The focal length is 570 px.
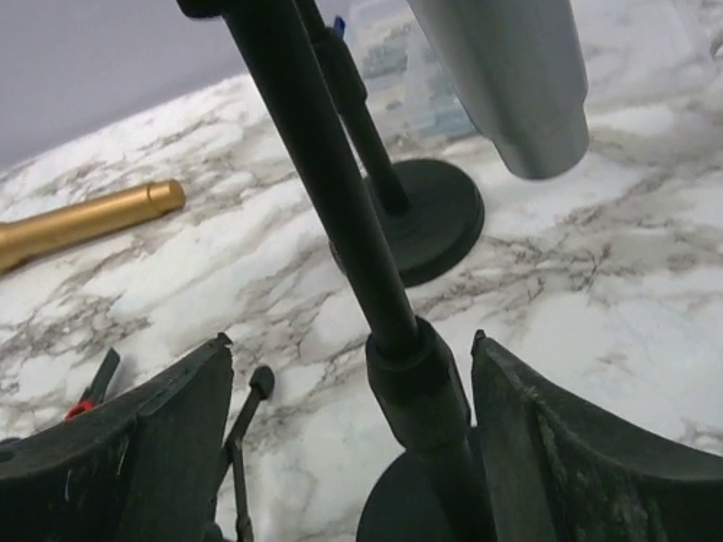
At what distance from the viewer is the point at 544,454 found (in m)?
0.086

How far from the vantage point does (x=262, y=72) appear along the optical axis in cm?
10.1

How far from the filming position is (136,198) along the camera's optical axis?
50.8 cm

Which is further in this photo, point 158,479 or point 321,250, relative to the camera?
point 321,250

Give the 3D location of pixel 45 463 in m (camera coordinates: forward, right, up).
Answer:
(0.074, -0.041, -0.025)

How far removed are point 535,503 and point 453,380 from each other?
7.5 centimetres

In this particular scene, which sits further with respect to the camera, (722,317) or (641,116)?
(641,116)

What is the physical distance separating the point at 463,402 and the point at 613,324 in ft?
0.535

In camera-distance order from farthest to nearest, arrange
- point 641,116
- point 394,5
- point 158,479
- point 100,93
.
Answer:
point 100,93, point 394,5, point 641,116, point 158,479

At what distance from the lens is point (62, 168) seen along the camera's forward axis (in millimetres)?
664

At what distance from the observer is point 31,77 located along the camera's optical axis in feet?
2.112

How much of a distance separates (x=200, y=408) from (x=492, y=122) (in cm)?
10.0

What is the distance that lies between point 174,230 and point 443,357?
393 millimetres

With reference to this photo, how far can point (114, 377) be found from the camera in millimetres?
417

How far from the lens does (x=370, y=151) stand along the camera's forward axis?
1.129 feet

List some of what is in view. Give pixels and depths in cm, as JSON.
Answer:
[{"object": "stand pole", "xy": [334, 211], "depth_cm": 12.0}]

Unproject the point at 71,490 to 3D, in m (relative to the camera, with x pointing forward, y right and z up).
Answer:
(0.070, -0.036, -0.027)

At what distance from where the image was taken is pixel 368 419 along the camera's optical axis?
12.57 inches
